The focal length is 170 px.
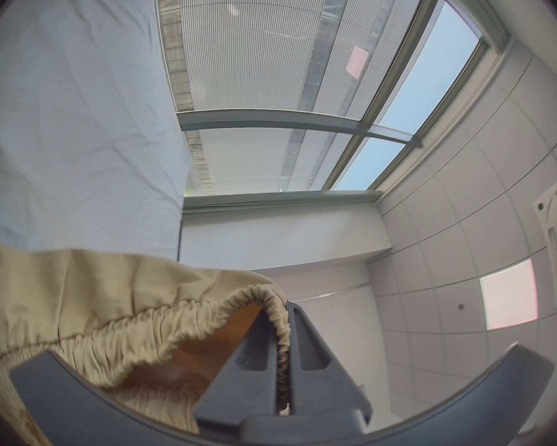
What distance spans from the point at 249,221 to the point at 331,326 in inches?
79.93

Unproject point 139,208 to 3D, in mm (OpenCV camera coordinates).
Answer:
(-597, -55, 601)

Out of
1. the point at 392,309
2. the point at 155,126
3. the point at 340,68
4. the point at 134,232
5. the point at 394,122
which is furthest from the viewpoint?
the point at 392,309

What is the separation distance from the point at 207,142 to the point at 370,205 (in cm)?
243.6

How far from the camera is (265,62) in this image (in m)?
0.862

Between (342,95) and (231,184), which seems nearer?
(342,95)

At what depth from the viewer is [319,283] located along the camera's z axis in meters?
2.532

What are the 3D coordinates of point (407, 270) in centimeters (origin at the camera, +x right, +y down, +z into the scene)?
(182.5, 69.6, 201.7)

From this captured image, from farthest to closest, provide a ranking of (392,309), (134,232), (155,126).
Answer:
(392,309) → (155,126) → (134,232)

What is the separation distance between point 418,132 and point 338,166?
3.798 ft

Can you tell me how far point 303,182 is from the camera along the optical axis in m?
2.078

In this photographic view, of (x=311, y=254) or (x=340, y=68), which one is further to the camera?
(x=311, y=254)

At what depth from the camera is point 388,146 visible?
5.648 ft

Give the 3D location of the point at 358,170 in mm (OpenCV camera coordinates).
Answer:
(1066, -687, 2067)

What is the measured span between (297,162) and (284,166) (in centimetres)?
14.9

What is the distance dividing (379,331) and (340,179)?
2654 mm

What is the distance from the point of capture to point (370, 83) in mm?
1054

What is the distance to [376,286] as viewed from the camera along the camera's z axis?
261.8 cm

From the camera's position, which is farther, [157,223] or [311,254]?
[311,254]

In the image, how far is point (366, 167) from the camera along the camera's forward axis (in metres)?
2.022

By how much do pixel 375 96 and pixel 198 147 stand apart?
1.653 meters

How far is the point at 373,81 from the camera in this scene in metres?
1.034

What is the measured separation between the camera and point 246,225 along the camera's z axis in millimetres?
2007
